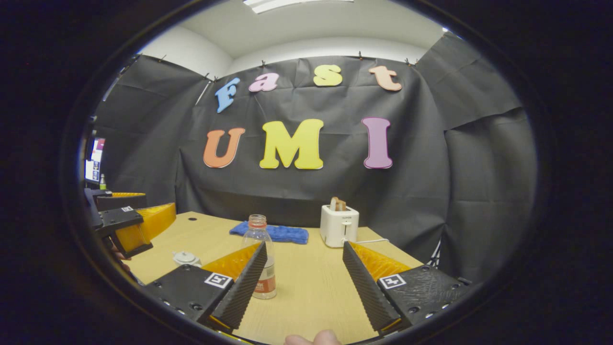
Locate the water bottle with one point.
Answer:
(267, 275)

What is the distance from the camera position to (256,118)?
86.4cm

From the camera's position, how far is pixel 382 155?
2.322 ft

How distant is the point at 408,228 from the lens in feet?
2.10

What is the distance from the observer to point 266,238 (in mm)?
236

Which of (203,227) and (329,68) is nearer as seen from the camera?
(203,227)

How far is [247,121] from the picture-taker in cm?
87.5

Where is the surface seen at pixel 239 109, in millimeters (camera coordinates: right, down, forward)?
(-480, -532, 906)

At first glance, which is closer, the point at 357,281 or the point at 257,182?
the point at 357,281

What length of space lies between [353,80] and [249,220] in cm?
107.0

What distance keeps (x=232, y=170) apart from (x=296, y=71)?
903mm

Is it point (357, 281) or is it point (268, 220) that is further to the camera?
point (268, 220)

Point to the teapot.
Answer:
[186,258]

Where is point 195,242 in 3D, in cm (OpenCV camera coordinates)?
(-44.2, 29.8, 42.7)

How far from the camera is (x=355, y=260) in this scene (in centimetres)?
10.6

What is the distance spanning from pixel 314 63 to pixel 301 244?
1338 millimetres

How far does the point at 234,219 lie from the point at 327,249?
0.59 m

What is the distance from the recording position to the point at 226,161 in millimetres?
854

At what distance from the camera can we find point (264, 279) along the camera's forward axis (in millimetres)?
225
